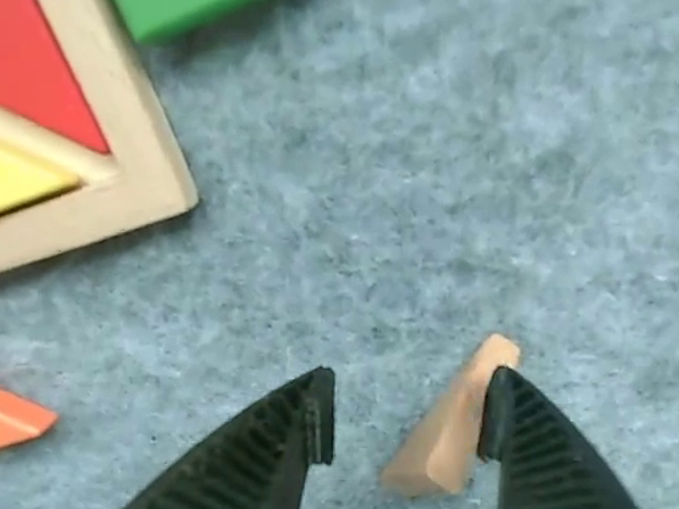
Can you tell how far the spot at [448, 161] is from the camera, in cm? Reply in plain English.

11.8 centimeters, roughly.

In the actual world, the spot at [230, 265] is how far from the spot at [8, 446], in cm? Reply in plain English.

Just about 7.9 centimeters.

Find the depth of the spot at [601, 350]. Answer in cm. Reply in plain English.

About 12.6 centimeters from the camera.

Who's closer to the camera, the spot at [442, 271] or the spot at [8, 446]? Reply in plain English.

The spot at [442, 271], by the look of it.

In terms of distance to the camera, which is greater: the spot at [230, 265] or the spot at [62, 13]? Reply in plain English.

That's the spot at [230, 265].

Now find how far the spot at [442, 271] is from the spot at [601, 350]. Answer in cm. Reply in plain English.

~3.9 centimeters

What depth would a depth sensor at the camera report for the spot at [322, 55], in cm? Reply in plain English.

Maybe 11.4 centimeters.

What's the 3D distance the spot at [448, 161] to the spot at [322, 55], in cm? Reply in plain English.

It comes to 3.1 centimeters.

